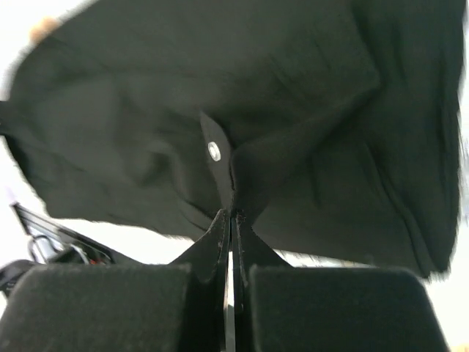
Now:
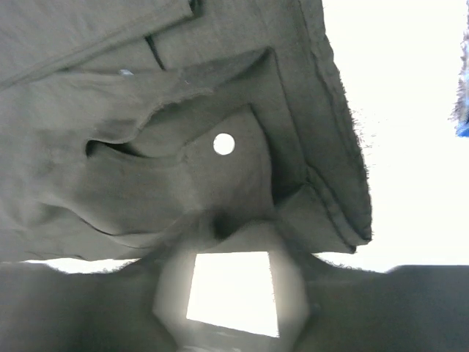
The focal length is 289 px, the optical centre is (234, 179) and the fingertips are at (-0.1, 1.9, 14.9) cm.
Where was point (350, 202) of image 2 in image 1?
[434, 232]
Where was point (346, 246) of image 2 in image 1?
[418, 267]
